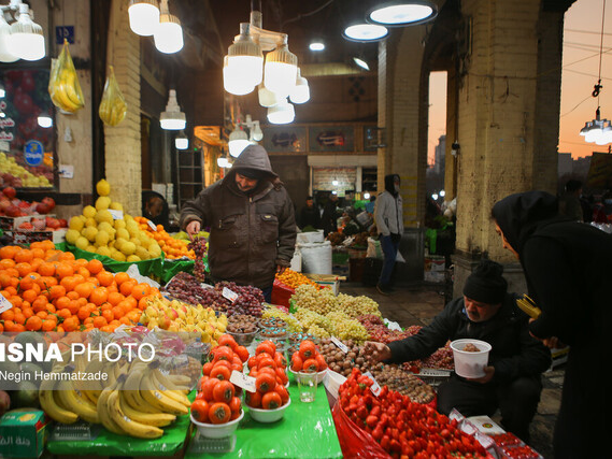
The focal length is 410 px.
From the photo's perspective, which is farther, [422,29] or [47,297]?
[422,29]

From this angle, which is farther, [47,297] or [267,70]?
[267,70]

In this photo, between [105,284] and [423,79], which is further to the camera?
[423,79]

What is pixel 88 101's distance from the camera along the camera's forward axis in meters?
5.62

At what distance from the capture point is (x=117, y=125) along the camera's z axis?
575 centimetres

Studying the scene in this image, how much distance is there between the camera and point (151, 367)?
74.7 inches

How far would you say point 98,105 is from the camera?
18.7 feet

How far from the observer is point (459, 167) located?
18.6 feet

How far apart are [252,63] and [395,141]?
7.08 metres

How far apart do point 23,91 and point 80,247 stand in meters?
2.93

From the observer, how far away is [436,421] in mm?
2413

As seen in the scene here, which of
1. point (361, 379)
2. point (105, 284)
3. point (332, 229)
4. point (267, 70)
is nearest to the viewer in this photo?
point (361, 379)

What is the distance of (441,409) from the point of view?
9.57 feet

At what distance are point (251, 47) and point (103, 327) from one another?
2468 mm

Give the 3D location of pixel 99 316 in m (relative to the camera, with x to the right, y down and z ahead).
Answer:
(-1.30, 0.55, 2.59)

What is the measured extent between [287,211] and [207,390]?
8.85ft

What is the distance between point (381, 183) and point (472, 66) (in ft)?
16.9

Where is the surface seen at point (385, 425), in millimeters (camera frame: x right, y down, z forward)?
(421, 1035, 2171)

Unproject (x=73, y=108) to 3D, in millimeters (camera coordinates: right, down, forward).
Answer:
(-2802, -1466, 4945)

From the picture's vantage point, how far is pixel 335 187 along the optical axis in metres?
21.0

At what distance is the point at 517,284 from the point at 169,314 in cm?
438

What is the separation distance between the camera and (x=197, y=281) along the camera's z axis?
13.2ft

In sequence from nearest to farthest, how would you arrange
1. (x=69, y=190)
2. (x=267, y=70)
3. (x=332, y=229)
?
(x=267, y=70), (x=69, y=190), (x=332, y=229)
